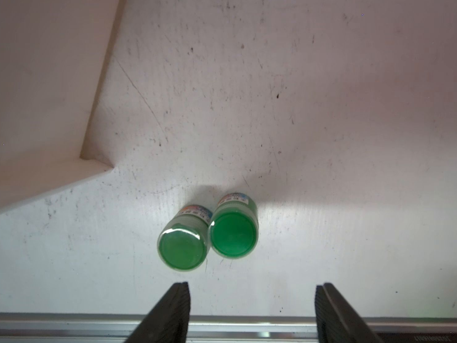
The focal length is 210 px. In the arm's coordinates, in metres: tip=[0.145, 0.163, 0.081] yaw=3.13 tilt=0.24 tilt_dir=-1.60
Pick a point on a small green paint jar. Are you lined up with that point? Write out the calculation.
Small green paint jar: at (234, 222)
Where the gripper would land: (257, 243)
Gap right in the image ≈ -0.015 m
Gap up in the image ≈ 0.015 m
Image right, in the arm's axes = (cos(yaw), sin(yaw)) = (cos(3.13), sin(3.13)) = (-1.000, 0.012)
Image up, in the arm's axes = (-sin(yaw), cos(yaw)) = (-0.012, -1.000)
Move = gap right * image right + gap up * image up = -0.015 * (-1.000, 0.012) + 0.015 * (-0.012, -1.000) = (0.015, -0.015) m
Target = tip + move = (0.145, 0.163) + (0.015, -0.015) = (0.160, 0.148) m
Distance to move = sqrt(0.015^2 + (-0.015)^2) = 0.021 m
Lined up (within 0.02 m)? 0.021 >= 0.02, so no
